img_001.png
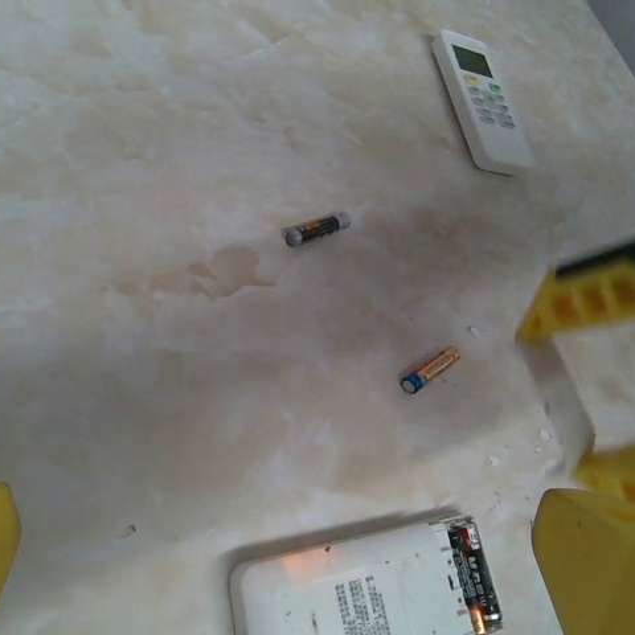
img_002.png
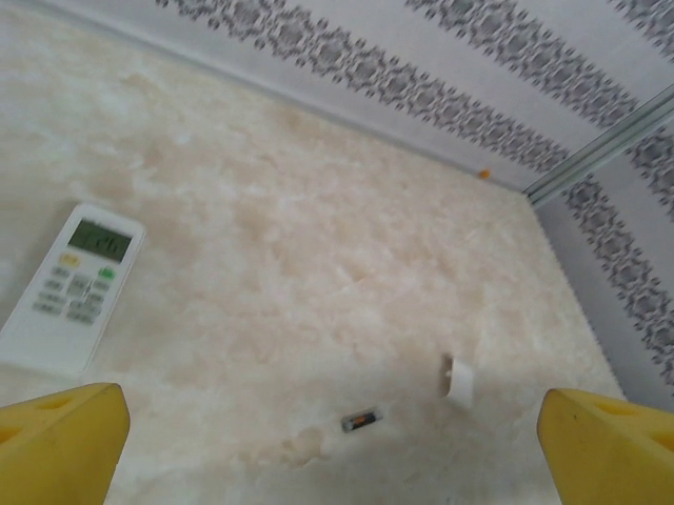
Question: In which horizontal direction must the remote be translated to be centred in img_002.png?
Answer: right

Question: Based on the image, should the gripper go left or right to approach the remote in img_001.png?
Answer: right

